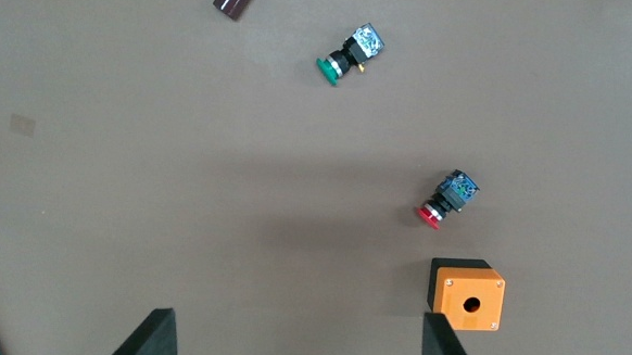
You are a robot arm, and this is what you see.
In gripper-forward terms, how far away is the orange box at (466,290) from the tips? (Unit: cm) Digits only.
34.3

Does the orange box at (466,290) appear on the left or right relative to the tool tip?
right

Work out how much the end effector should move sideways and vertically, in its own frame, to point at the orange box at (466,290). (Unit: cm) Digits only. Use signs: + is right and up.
(18.3, -13.4)

